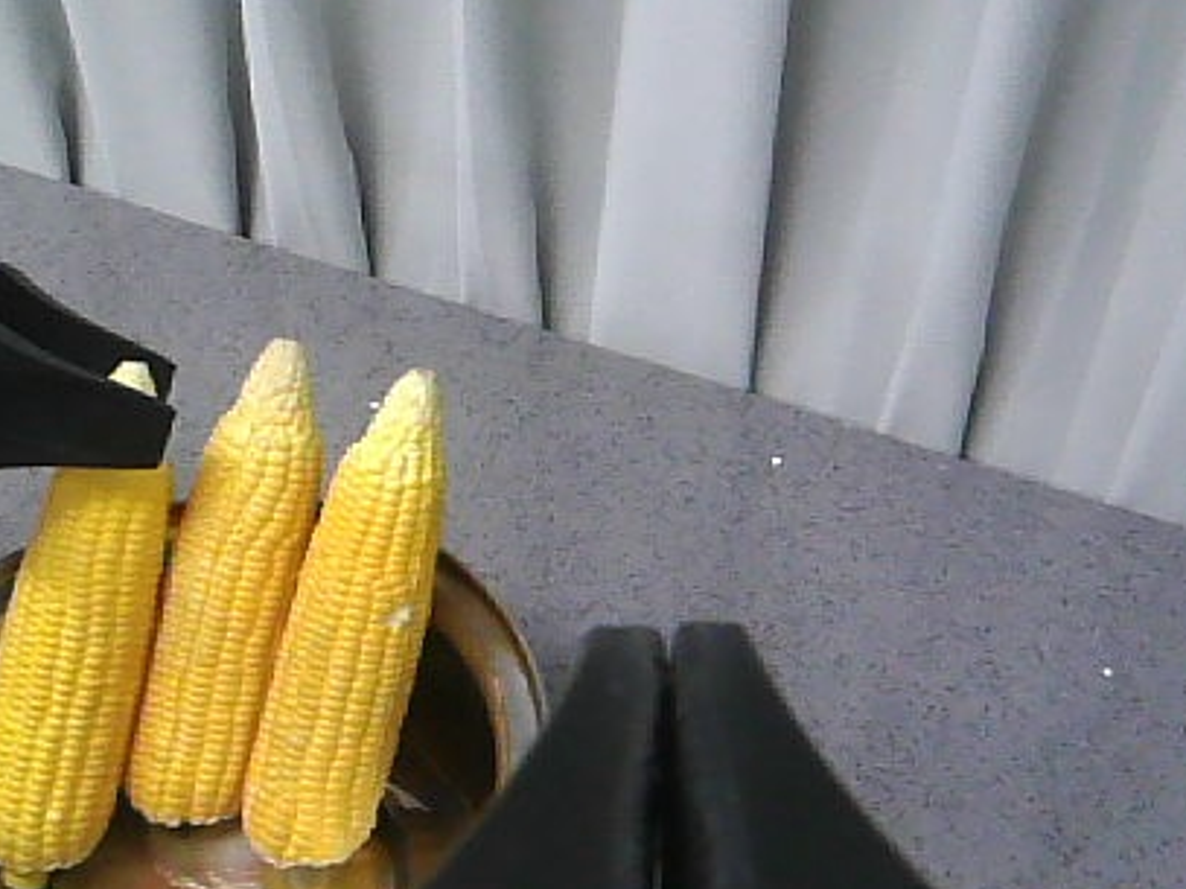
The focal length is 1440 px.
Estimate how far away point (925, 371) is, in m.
0.766
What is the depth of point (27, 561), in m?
0.494
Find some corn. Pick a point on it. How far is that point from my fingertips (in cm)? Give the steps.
Where the fingertips would meet: pixel (673, 730), depth ≈ 12.0 cm
Corn: pixel (362, 598), depth ≈ 48.9 cm
Forward = object depth - fingertip depth = 48.9 - 12.0 = 36.9 cm
Right of the fingertips ≈ -10.5 cm
Down from the fingertips ≈ 4.7 cm
Straight-line distance = sqrt(forward^2 + right^2 + down^2) = sqrt(36.9^2 + (-10.5)^2 + 4.7^2) = 38.7 cm
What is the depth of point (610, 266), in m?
0.806
